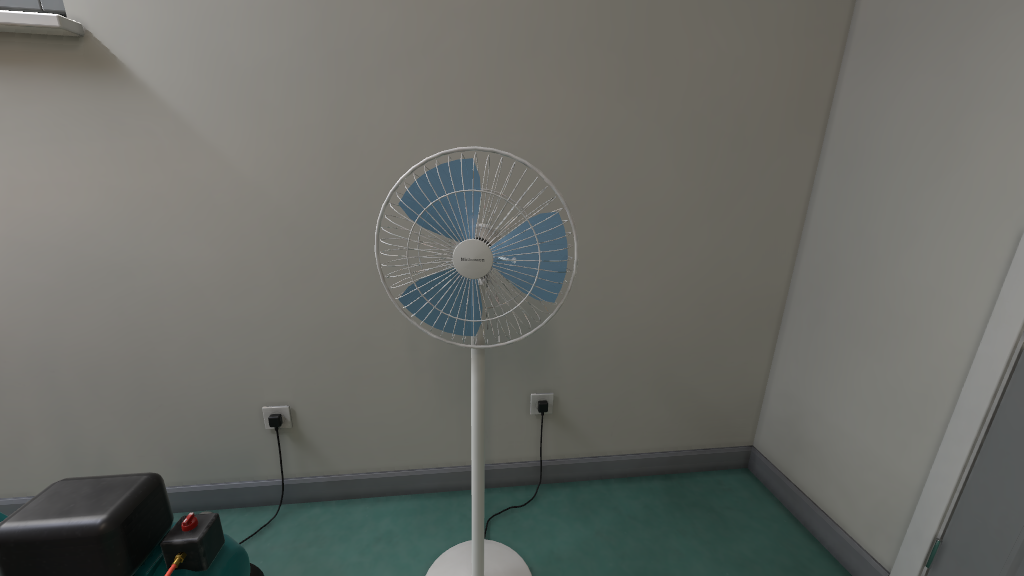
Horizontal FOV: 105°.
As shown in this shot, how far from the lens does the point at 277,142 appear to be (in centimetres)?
108.7

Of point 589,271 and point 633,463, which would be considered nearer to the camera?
point 589,271

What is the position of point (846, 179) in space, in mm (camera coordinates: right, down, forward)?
(1035, -336, 1214)

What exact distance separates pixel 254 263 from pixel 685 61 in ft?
4.645

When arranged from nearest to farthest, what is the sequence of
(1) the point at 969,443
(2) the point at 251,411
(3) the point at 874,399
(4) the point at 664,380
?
(1) the point at 969,443, (3) the point at 874,399, (2) the point at 251,411, (4) the point at 664,380

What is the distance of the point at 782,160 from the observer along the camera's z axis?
1.290 m

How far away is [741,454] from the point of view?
1.607 m

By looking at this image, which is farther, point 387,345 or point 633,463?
point 633,463

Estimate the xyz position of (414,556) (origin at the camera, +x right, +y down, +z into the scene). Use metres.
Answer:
(-0.304, 0.836, 1.221)

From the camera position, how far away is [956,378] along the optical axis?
950 millimetres

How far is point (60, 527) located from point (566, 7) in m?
1.619

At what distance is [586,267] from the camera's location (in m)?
1.307

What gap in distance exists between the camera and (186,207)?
1.103 metres

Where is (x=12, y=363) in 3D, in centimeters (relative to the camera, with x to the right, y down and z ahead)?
(-147.8, 22.3, 116.1)

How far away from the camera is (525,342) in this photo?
4.447 ft

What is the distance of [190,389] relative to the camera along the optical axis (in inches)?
49.26

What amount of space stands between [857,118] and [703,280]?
25.09 inches

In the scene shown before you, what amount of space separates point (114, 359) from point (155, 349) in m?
0.122

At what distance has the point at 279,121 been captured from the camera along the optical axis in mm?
1073

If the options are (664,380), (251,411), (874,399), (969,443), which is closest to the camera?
(969,443)

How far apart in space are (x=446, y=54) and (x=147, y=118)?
80.5 centimetres

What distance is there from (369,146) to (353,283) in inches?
16.25
